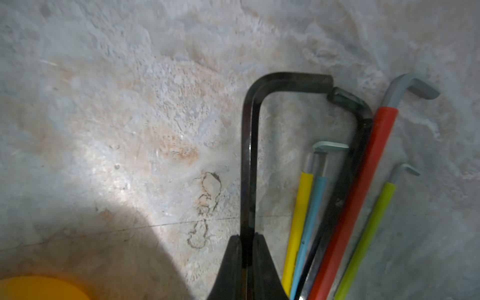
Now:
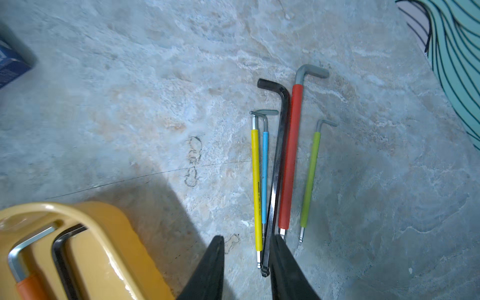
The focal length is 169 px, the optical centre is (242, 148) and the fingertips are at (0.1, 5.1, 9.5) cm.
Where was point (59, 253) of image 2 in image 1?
out of view
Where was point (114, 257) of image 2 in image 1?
out of view
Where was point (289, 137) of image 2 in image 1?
[355, 189]
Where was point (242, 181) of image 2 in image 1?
[273, 243]
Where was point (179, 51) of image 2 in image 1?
[203, 4]
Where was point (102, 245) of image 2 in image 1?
out of view
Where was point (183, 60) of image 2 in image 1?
[208, 24]
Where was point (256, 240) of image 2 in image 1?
out of view
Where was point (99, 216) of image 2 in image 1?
out of view
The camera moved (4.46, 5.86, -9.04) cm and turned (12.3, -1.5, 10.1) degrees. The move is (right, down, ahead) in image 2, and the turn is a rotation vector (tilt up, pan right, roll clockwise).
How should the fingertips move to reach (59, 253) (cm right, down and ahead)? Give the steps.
Match in image 1: out of view, so can't triangulate
Depth ~ 16.3 cm
Right of the camera ~ -17.8 cm
Down from the camera ~ 9.4 cm
From the fingertips = (right, down, depth) - fingertips = (-17.8, 9.4, 16.3) - (0.1, 5.1, 9.5) = (-17.9, 4.3, 6.8) cm
Between the fingers? no
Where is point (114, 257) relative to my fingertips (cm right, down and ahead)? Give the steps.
Match in image 1: out of view, so can't triangulate
Depth ~ 12.3 cm
Right of the camera ~ -9.4 cm
Down from the camera ~ 7.5 cm
From the fingertips = (right, down, depth) - fingertips = (-9.4, 7.5, 12.3) - (0.1, 5.1, 9.5) = (-9.5, 2.4, 2.8) cm
Between the fingers? no
